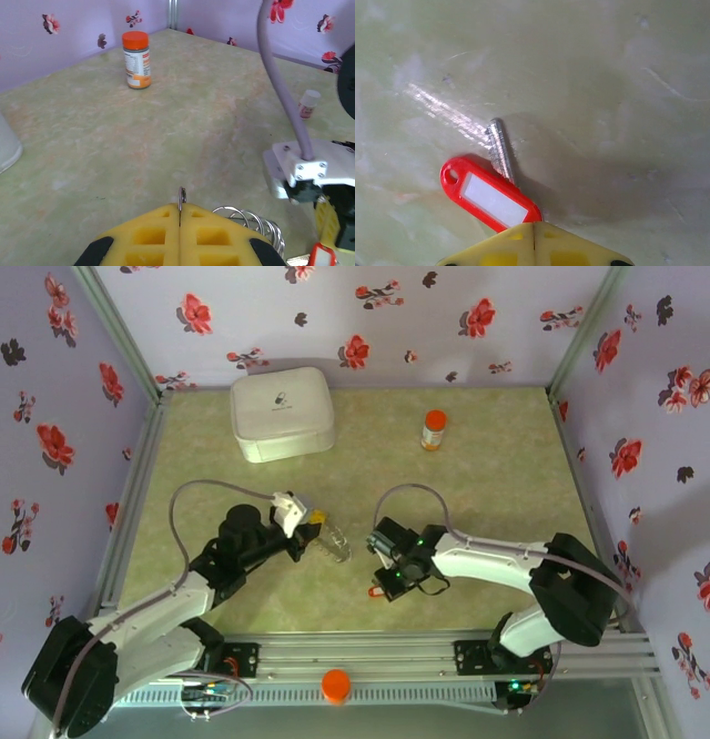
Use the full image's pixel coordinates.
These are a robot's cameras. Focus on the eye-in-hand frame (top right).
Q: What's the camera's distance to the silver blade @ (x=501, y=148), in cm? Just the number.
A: 10.3
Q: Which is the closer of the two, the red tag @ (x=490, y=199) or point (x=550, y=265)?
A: point (x=550, y=265)
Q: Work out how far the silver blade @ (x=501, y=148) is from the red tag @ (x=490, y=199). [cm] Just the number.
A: 2.2
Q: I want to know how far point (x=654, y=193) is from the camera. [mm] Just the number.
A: 97
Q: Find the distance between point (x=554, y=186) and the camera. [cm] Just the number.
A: 10.3
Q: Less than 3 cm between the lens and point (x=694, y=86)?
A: no
